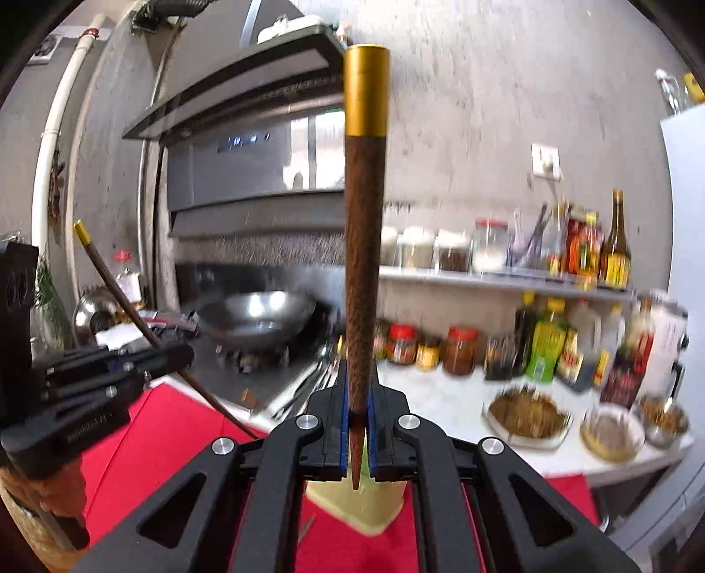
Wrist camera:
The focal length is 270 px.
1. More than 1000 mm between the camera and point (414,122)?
Nope.
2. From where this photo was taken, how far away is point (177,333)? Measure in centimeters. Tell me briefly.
Looking through the camera, point (177,333) is about 83.9 cm away.
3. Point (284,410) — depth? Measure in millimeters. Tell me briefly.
Measured from the camera, point (284,410) is 552 mm away.
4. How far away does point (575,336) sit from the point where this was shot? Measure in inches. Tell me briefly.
The depth of point (575,336) is 21.7 in.
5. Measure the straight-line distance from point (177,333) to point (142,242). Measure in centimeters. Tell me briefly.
Measured point to point, point (177,333) and point (142,242) are 59.0 cm apart.
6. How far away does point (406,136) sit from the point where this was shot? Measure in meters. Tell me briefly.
Point (406,136) has a depth from the camera of 0.651 m.
